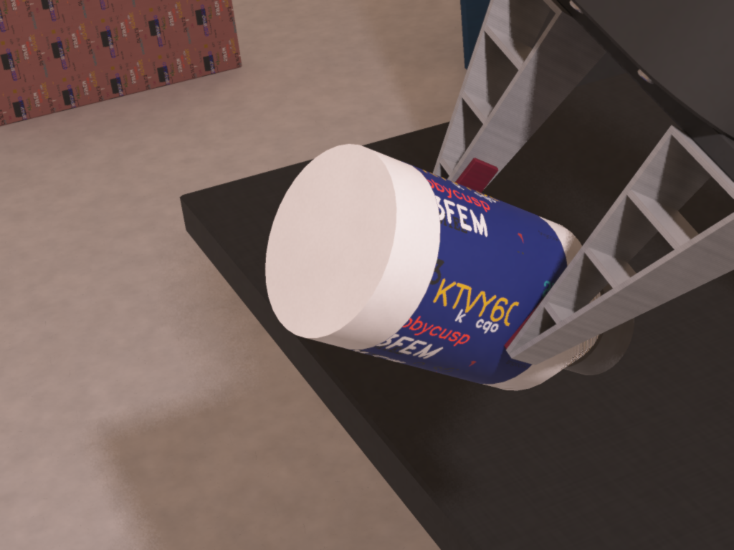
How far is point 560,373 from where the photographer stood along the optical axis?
651mm

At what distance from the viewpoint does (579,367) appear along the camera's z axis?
38.7cm

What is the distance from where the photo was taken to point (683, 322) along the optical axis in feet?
2.235

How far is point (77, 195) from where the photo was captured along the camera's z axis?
2990 mm

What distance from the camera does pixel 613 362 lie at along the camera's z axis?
388 mm

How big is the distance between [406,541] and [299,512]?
17.8cm

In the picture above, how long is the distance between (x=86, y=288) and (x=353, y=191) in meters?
2.326

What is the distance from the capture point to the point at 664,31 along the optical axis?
0.303 m

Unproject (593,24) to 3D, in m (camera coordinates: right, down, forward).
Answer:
(0.060, -0.067, 0.343)

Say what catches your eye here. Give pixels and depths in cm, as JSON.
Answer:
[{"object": "bottle", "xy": [420, 271], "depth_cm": 31.7}]

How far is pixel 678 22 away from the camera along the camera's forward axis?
301mm

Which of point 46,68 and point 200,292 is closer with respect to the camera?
point 200,292

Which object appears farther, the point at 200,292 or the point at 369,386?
the point at 200,292

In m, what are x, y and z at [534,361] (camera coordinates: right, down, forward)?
(0.045, 0.023, 0.344)

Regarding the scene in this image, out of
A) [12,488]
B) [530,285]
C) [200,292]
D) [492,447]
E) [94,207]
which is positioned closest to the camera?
[530,285]

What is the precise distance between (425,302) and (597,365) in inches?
3.48

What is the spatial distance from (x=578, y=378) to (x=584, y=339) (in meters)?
0.315

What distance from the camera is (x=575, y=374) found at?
649 millimetres
